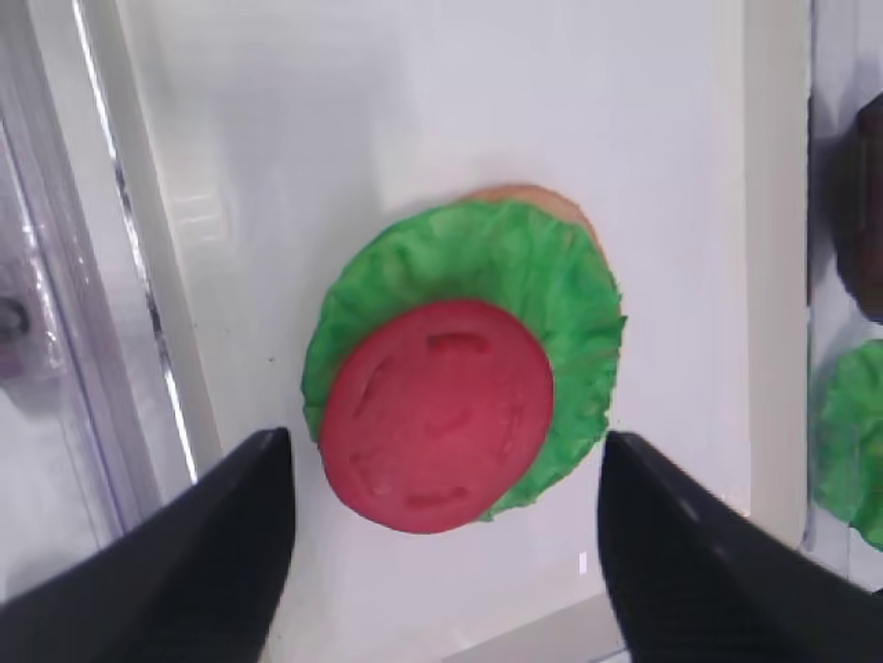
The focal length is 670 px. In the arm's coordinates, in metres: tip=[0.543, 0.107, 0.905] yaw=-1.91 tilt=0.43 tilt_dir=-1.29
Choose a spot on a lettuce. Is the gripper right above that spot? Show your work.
Lettuce: at (552, 275)
Spot straight below the gripper: (331, 351)
Error right in the image ≈ 0.077 m
Error up in the image ≈ 0.021 m
Image right, in the arm's axes = (cos(yaw), sin(yaw)) = (cos(-1.91), sin(-1.91)) = (-0.333, -0.943)
Image up, in the arm's axes = (-sin(yaw), cos(yaw)) = (0.943, -0.333)
Move = error right × image right + error up × image up = 0.077 × (-0.333, -0.943) + 0.021 × (0.943, -0.333) = (-0.006, -0.080) m
Goal = tip + move = (0.543, 0.107) + (-0.006, -0.080) = (0.537, 0.027) m
Distance to move = √((-0.006)² + (-0.080)²) = 0.080 m
Lined up (within 0.02 m)? 0.080 ≥ 0.02, so no
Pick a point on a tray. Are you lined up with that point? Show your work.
Tray: at (414, 111)
Spot straight below the gripper: (331, 351)
Error right in the image ≈ 0.032 m
Error up in the image ≈ 0.077 m
Image right, in the arm's axes = (cos(yaw), sin(yaw)) = (cos(-1.91), sin(-1.91)) = (-0.333, -0.943)
Image up, in the arm's axes = (-sin(yaw), cos(yaw)) = (0.943, -0.333)
Move = error right × image right + error up × image up = 0.032 × (-0.333, -0.943) + 0.077 × (0.943, -0.333) = (0.062, -0.056) m
Goal = tip + move = (0.543, 0.107) + (0.062, -0.056) = (0.605, 0.051) m
Distance to move = √(0.062² + (-0.056)²) = 0.084 m
Lined up (within 0.02 m)? 0.084 ≥ 0.02, so no
